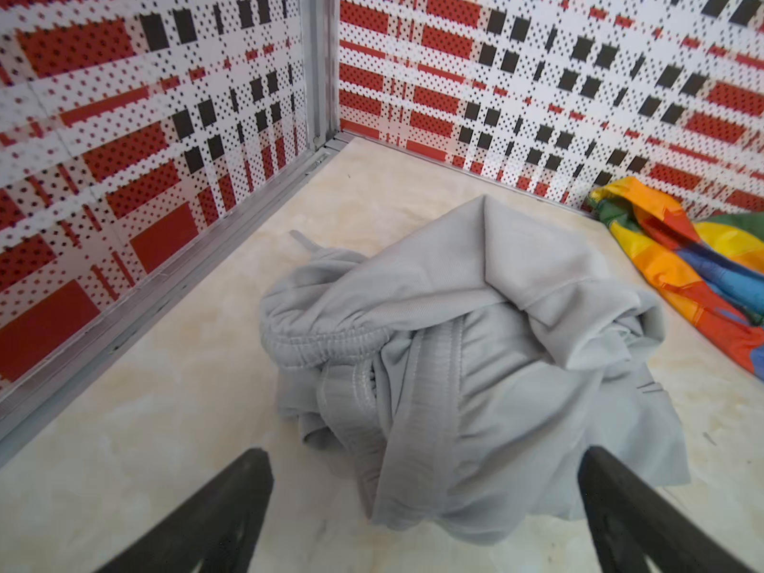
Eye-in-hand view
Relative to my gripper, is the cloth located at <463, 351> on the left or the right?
right
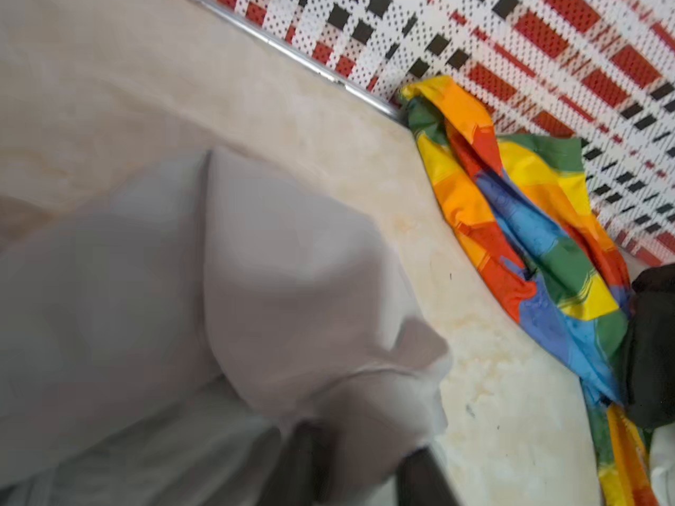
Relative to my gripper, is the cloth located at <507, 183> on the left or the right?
right
